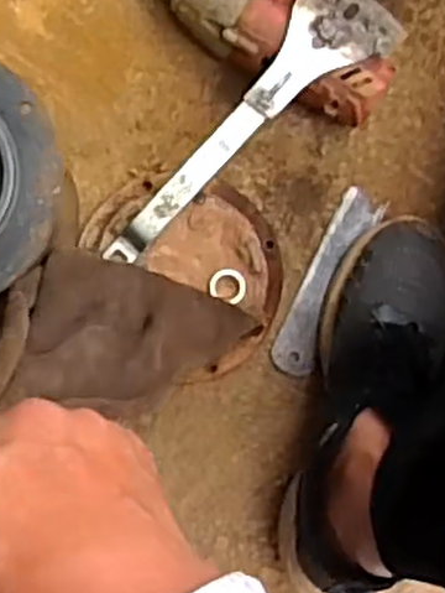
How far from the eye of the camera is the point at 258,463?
2.239 ft

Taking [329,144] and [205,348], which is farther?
[329,144]

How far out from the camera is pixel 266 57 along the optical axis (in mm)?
643

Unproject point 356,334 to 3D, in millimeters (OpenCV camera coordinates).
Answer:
(92, 26, 622)

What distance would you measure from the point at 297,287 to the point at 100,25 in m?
0.253

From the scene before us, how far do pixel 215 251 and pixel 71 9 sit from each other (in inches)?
8.72

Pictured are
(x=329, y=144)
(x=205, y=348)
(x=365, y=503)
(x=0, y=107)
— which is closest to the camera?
(x=0, y=107)

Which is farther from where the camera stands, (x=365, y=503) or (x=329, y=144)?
(x=329, y=144)

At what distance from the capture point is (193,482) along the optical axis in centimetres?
67.7

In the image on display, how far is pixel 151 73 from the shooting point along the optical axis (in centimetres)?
68.5

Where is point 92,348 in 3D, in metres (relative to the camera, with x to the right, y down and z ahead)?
(-0.083, 0.033, 0.570)

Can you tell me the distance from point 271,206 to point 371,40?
14.2 centimetres

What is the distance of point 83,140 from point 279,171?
0.503 feet

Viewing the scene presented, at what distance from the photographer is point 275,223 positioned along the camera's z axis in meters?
0.688

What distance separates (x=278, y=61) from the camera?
63.8 cm

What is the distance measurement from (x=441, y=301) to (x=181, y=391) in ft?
0.661

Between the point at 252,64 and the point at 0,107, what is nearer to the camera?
the point at 0,107

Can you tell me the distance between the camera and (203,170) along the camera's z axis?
63.0 centimetres

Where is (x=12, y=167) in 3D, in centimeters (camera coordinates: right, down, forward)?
(-11.2, -6.9, 47.2)

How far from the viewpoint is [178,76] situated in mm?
689

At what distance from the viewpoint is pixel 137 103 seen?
2.237ft

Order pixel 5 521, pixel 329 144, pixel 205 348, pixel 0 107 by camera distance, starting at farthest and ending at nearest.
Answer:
pixel 329 144, pixel 205 348, pixel 0 107, pixel 5 521

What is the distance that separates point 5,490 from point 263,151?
1.492ft
